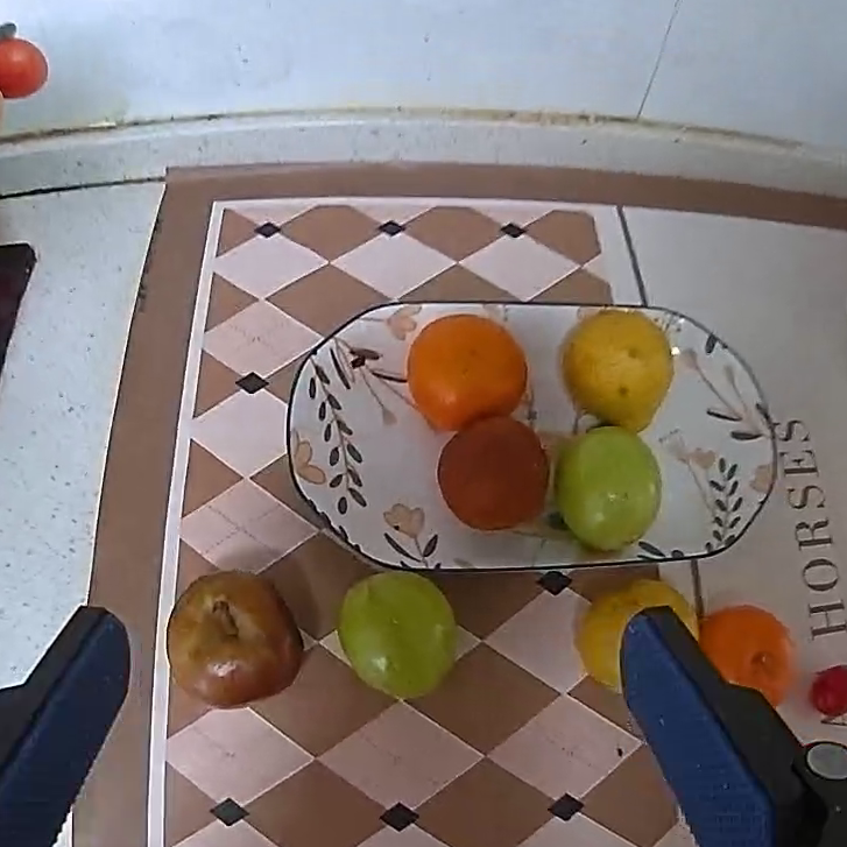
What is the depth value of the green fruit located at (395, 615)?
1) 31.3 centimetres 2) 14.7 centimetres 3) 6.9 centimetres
1
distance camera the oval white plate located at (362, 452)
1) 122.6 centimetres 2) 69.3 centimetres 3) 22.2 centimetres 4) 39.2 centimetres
4
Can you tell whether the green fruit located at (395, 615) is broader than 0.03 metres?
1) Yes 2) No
1
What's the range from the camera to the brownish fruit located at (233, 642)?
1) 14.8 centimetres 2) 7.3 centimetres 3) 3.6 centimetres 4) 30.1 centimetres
4
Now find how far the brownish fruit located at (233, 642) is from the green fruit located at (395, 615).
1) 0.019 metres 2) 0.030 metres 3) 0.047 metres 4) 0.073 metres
4
